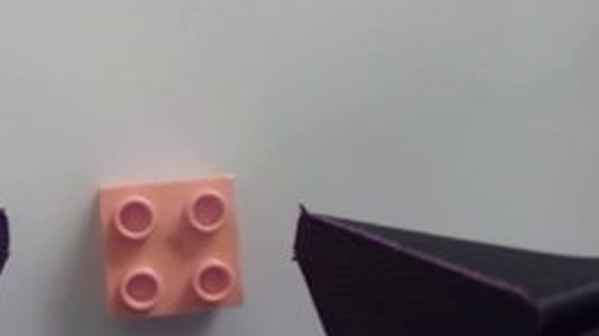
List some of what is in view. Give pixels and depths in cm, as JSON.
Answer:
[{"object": "orange brick", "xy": [172, 248], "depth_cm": 10.8}]

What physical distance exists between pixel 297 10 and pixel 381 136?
0.150 feet

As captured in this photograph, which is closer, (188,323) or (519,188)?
(188,323)

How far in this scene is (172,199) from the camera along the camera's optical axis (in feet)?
0.358

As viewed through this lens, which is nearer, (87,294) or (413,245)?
(413,245)

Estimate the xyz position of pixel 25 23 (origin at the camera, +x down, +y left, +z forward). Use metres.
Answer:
(-0.039, 0.073, 0.117)

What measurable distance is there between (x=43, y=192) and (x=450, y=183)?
12.4 cm

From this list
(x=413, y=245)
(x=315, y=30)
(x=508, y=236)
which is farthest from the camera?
(x=508, y=236)

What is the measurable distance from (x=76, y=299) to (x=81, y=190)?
0.029 meters

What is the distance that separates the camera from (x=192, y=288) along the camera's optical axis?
10.8 centimetres

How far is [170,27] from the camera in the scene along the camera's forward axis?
13.2cm

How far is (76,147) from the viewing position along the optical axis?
121 mm

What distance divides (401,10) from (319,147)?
55 mm

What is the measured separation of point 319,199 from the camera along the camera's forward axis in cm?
14.5

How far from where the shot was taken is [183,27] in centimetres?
13.3

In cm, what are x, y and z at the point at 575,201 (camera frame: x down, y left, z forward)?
(1.7, -11.6, 18.7)

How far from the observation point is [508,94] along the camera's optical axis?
0.575 ft

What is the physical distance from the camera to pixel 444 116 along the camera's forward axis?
163 mm
